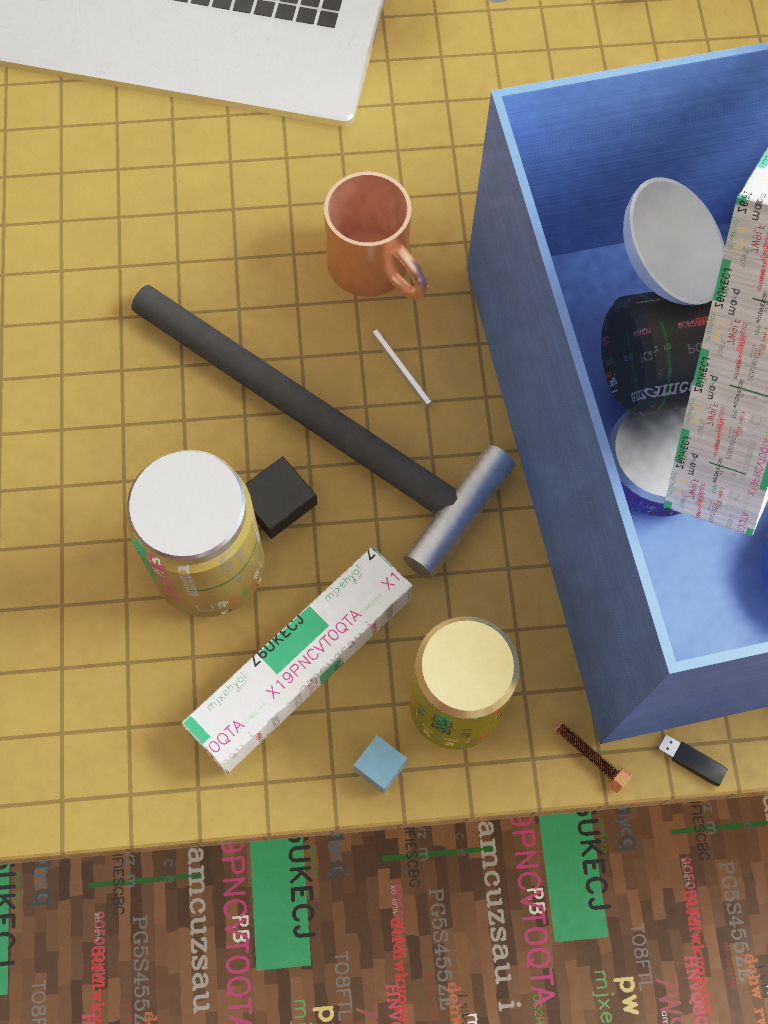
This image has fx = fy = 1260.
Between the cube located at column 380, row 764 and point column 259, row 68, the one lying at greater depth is point column 259, row 68.
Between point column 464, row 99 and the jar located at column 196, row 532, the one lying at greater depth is point column 464, row 99.
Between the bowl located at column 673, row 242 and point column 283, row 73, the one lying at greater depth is point column 283, row 73.
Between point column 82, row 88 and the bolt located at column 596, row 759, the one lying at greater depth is point column 82, row 88.
